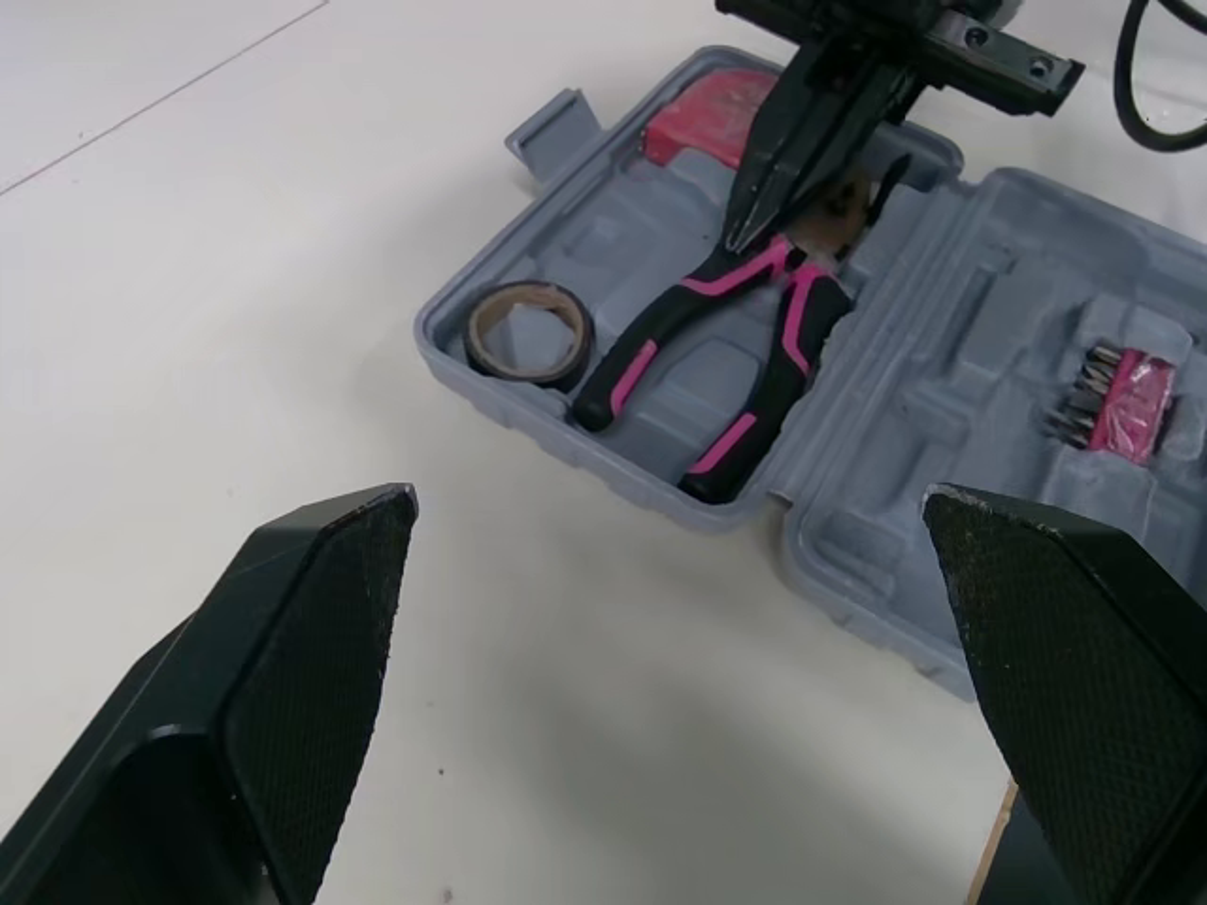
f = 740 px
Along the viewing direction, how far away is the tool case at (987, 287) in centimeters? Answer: About 26.1 centimeters.
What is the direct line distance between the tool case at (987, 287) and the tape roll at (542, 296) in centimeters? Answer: About 15.8 centimeters.
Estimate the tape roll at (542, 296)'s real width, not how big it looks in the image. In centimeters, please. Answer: About 4.1 centimeters.
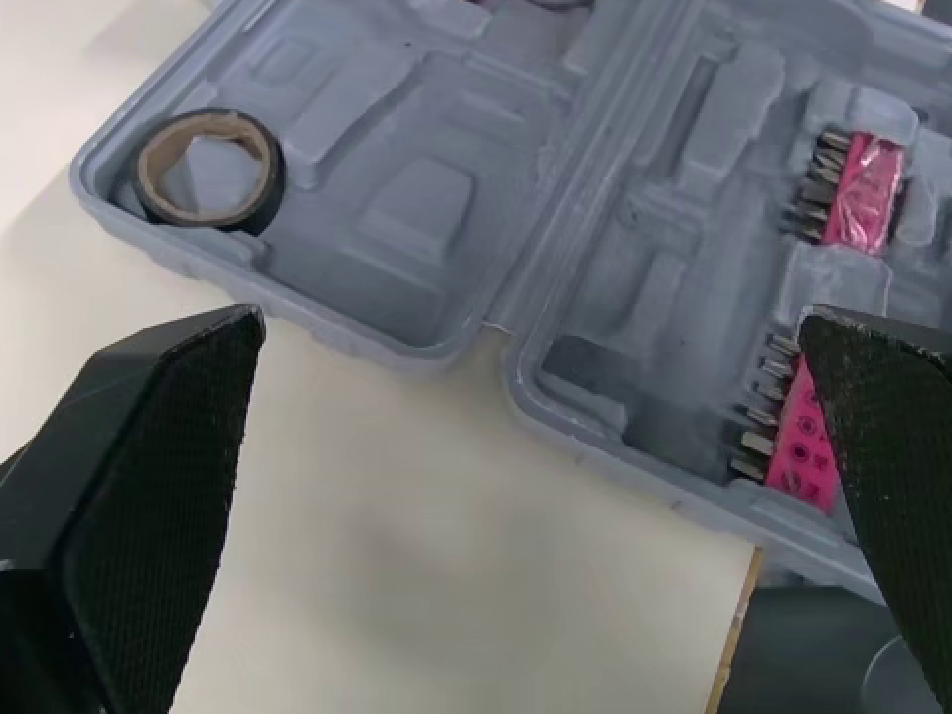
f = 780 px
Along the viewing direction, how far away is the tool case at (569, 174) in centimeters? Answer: About 22.8 centimeters.
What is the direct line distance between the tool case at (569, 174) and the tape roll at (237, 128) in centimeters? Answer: About 9.9 centimeters.
